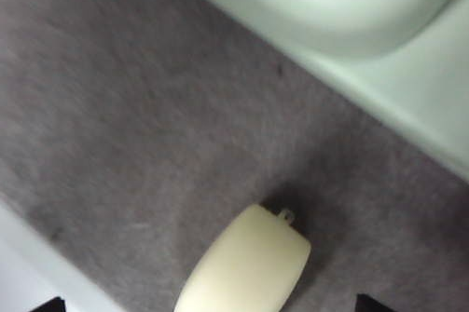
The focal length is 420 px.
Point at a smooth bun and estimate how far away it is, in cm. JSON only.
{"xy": [243, 280], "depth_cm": 16.1}
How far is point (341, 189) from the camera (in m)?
0.188
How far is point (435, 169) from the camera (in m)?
0.177
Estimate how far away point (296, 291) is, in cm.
19.6
